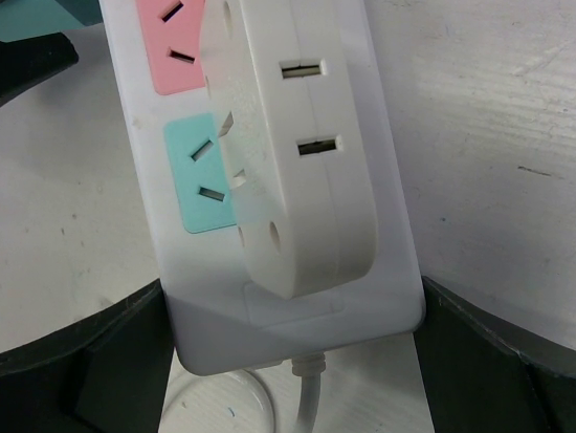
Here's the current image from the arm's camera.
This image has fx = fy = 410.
Measure the point at <260, 202> to the point at <7, 94>, straight line. Use cm.
Answer: 15.1 cm
Measure the point at <410, 426> to the point at <304, 124>, straight line. Use cm.
Answer: 13.2 cm
Measure the point at <153, 124> to the point at <492, 222>, straight line. Use cm.
Answer: 11.2 cm
Say the depth of the point at <153, 124>. Use cm.
Answer: 12.4 cm
What distance is the point at <7, 94> from the camera at? Use cm.
Answer: 18.2 cm
